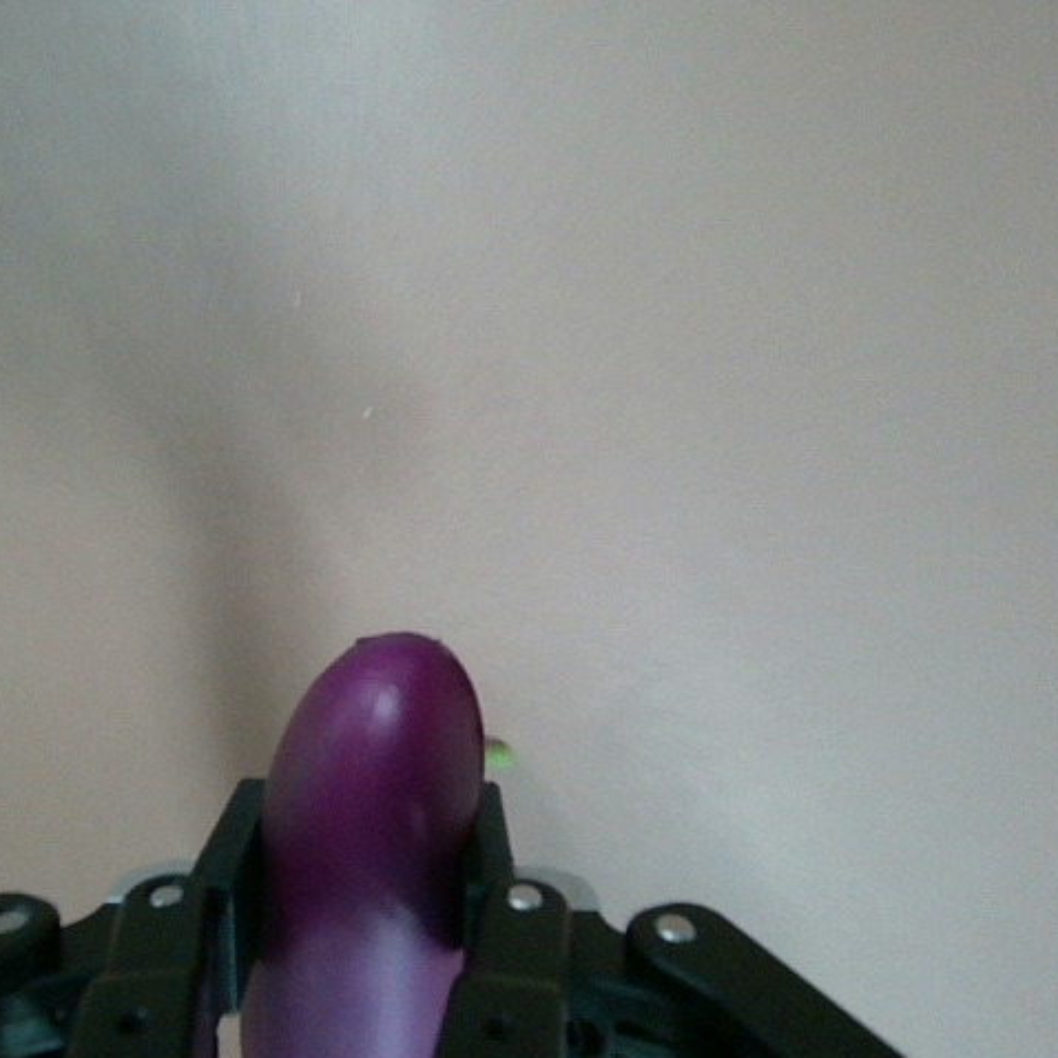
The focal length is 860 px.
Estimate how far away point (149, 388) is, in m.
0.28
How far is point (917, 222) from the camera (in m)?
0.27
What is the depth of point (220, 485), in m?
0.28
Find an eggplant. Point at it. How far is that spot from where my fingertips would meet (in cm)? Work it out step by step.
Where the fingertips would meet: at (367, 865), depth ≈ 16.4 cm
Eggplant: at (377, 769), depth ≈ 13.1 cm
Forward = object depth - fingertip depth = 13.1 - 16.4 = -3.3 cm
Right of the fingertips ≈ 0.4 cm
Down from the fingertips ≈ -2.7 cm
Distance = √(forward² + right² + down²) = √((-3.3)² + 0.4² + (-2.7)²) = 4.3 cm
